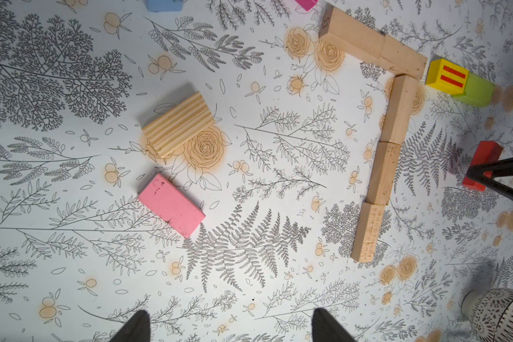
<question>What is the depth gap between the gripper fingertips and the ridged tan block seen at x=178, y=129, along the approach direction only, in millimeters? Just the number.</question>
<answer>142</answer>
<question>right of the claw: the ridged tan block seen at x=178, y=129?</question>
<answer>No</answer>
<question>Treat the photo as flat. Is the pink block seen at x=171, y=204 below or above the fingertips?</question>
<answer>Above</answer>
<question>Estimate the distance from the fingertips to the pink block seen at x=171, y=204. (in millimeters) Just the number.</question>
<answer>134</answer>
